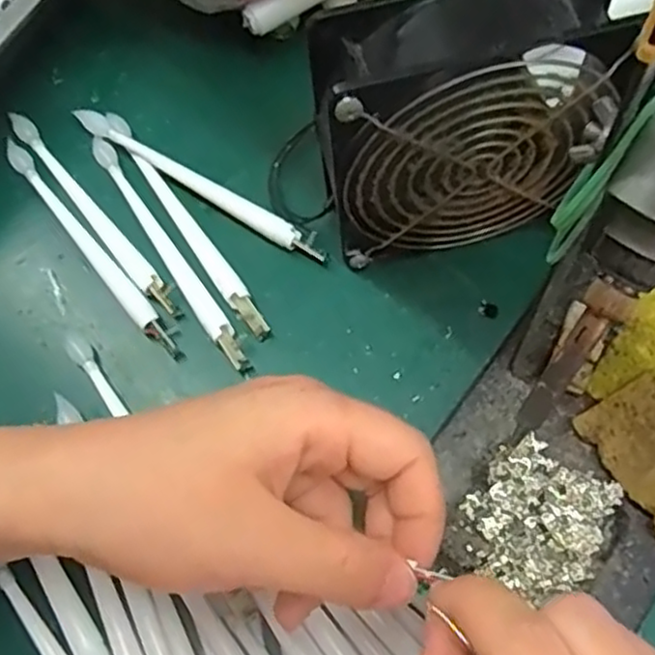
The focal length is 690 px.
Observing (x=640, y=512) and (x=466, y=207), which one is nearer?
(x=640, y=512)

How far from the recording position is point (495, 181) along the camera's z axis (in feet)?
0.95

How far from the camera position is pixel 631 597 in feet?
0.85

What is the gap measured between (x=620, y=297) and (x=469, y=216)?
0.13 m

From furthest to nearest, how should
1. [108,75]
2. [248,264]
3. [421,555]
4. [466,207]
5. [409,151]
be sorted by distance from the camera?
[108,75] → [248,264] → [466,207] → [409,151] → [421,555]

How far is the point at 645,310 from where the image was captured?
29.7 centimetres

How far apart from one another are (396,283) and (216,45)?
0.17 m

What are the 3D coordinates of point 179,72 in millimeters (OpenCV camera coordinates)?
(-83, -142, 386)

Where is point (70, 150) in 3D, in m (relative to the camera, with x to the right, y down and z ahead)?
(-0.139, -0.096, 0.375)

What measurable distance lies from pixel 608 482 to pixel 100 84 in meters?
0.33

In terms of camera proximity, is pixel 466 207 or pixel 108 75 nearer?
pixel 466 207

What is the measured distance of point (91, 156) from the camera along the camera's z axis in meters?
0.37

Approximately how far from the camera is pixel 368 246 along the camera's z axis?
32.8 centimetres

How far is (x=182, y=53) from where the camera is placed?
1.267 ft

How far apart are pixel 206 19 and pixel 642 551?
1.106 ft

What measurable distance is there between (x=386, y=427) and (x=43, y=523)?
0.10 metres

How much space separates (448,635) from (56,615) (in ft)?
0.52

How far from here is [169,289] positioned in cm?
33.2

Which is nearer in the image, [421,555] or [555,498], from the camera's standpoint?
[421,555]

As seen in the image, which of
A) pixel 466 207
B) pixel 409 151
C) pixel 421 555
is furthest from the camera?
pixel 466 207

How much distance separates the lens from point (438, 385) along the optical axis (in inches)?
12.20

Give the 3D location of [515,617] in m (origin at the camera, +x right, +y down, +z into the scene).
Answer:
(0.046, 0.071, 0.169)

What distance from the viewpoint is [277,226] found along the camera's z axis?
338 millimetres
